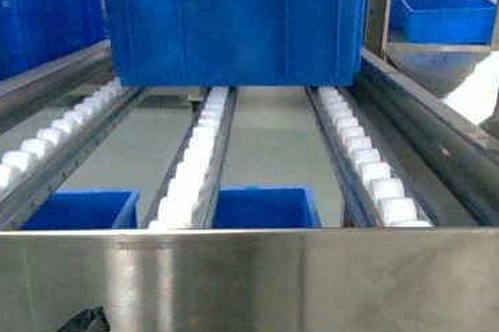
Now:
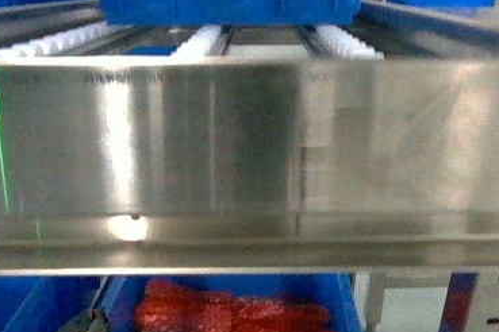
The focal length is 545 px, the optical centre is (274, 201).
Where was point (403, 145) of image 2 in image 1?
[386, 292]
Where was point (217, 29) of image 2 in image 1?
[225, 91]
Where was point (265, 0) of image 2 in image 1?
[269, 64]
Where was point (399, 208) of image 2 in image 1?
out of view
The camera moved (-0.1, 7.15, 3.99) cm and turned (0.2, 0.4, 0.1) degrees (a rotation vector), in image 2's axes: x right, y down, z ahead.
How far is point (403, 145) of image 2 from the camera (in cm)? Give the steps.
Same point in image 1: (386, 292)
Lens distortion: small
With the camera's turn undone = (386, 292) rotated by (-0.2, -0.4, -0.1) degrees = (382, 294)
Parallax in y = 294 - 145 = 149 px
Pixels from centre = 294 - 201 = 93 px
Depth = (focal length × move down - pixels from centre × move ahead) / parallax = (545 × 7.15 - 93 × 3.99) / 149 = (3896.75 - 371.07) / 149 = 3525.68 / 149 = 23.7 cm
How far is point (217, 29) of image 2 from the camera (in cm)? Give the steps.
Same point in image 1: (225, 91)
Lens distortion: small
With the camera's turn undone = (225, 91) rotated by (-0.2, -0.4, -0.1) degrees = (221, 93)
Parallax in y = 93 - 29 = 64 px
Pixels from centre = 93 - 201 = -108 px
Depth = (focal length × move down - pixels from centre × move ahead) / parallax = (545 × 7.15 - (-108) × 3.99) / 64 = (3896.75 - (-430.92)) / 64 = 4327.67 / 64 = 67.6 cm
